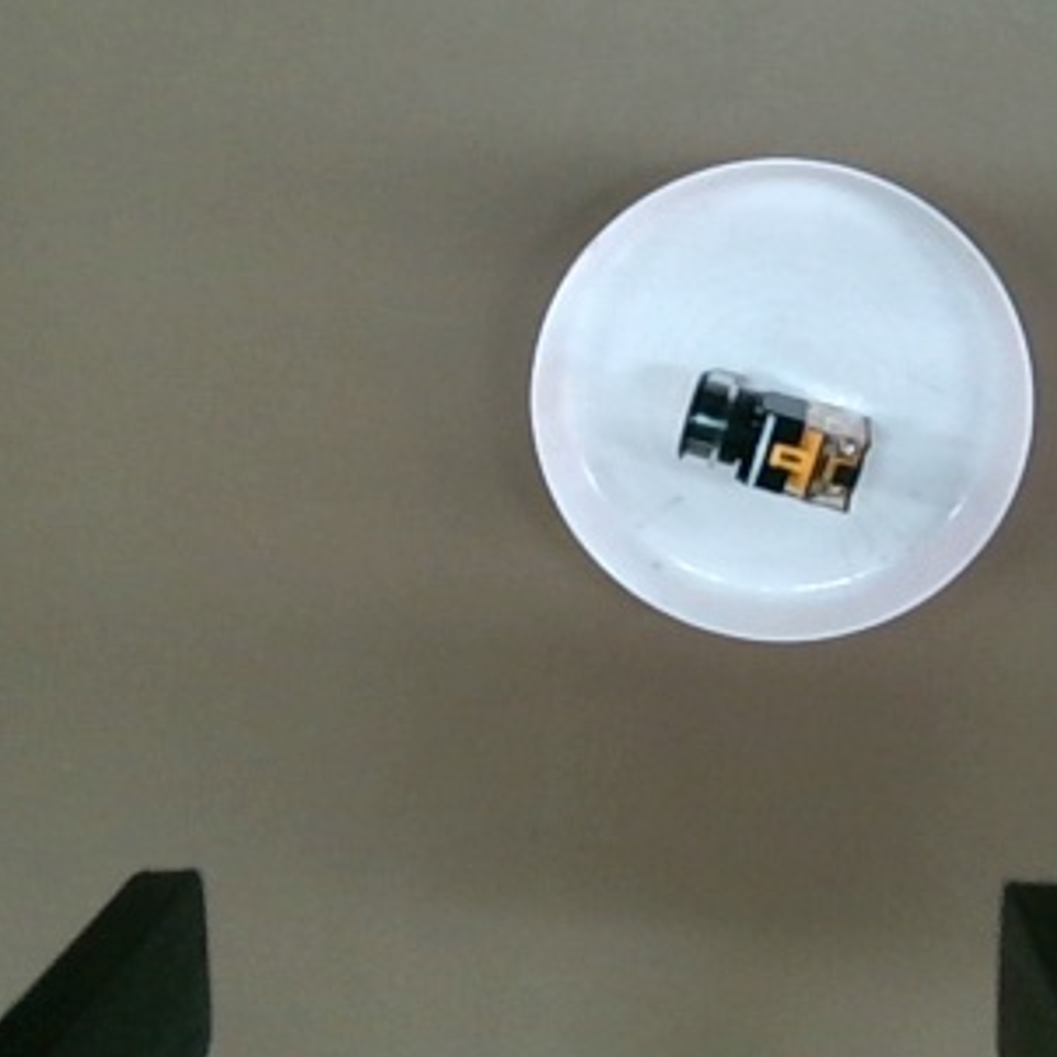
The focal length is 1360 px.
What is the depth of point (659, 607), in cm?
52.8
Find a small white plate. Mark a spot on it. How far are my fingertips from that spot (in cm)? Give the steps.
Where the fingertips would meet: pixel (616, 915), depth ≈ 16.4 cm
Small white plate: pixel (803, 278), depth ≈ 50.0 cm
Forward = object depth - fingertip depth = 50.0 - 16.4 = 33.6 cm
Right of the fingertips ≈ 4.7 cm
Down from the fingertips ≈ -11.3 cm
Straight-line distance = sqrt(forward^2 + right^2 + down^2) = sqrt(33.6^2 + 4.7^2 + (-11.3)^2) = 35.8 cm
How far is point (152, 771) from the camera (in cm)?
59.1
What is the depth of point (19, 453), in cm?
55.3
